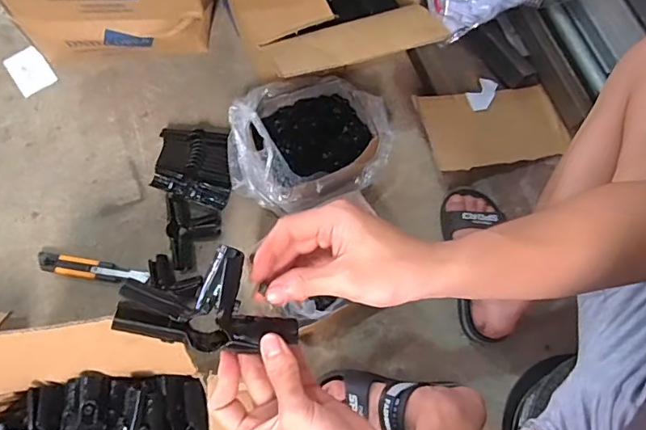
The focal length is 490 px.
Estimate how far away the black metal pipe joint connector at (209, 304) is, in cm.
36.7
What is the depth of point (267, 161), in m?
0.746
